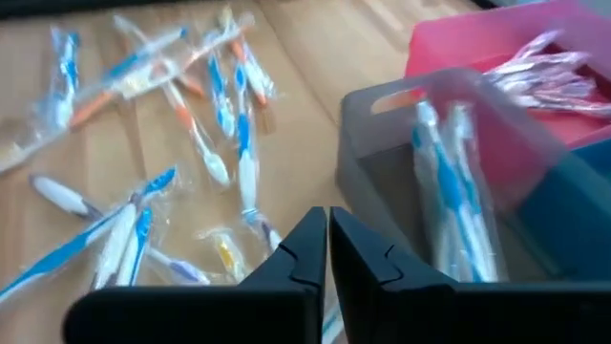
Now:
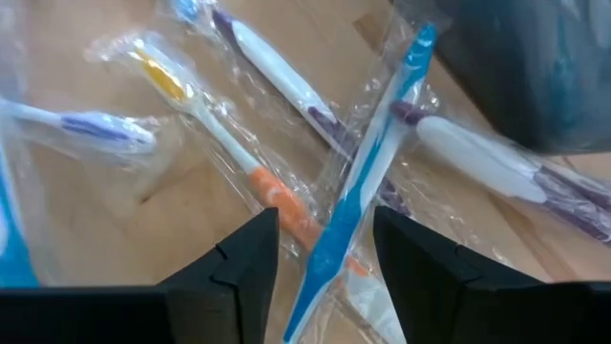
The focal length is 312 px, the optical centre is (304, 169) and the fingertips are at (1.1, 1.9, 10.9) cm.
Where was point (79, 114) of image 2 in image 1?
[179, 261]
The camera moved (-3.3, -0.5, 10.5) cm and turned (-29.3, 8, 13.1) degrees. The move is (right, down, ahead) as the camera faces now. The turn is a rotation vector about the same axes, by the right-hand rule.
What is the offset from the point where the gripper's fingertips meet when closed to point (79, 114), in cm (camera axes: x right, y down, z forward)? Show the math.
In image 1: (179, 261)
Lens distortion: small
With the camera's turn undone = (179, 261) rotated by (29.3, -8, -13.1) degrees = (138, 132)
Parallax in x = 138 - 79 = 59 px
Pixels from centre = 138 - 304 = -166 px
Depth = (focal length · move right - pixels from centre · move ahead) / parallax = (312 · (-3.3) - (-166) · 10.5) / 59 = (-1029.6 - (-1743)) / 59 = 713.4 / 59 = 12.1 cm
Right of the camera = (x - centre x) · depth / focal length = (79 - 304) · 12.1 / 312 = -8.7 cm
Down from the camera = (y - centre y) · depth / focal length = (114 - 169) · 12.1 / 312 = -2.1 cm
Offset = (right, down, depth) - fingertips = (-8.7, -2.1, 12.1) - (1.1, 1.9, 10.9) = (-9.8, -4.0, 1.2) cm
Between the fingers? no
